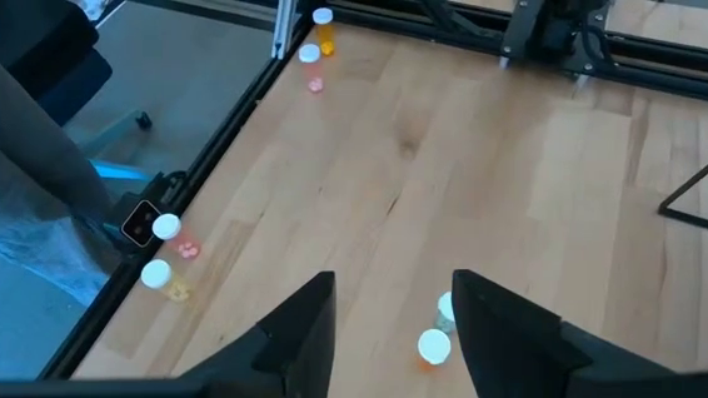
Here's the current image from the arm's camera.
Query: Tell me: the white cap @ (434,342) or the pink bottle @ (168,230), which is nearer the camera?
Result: the white cap
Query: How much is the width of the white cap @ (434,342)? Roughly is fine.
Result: 1 inch
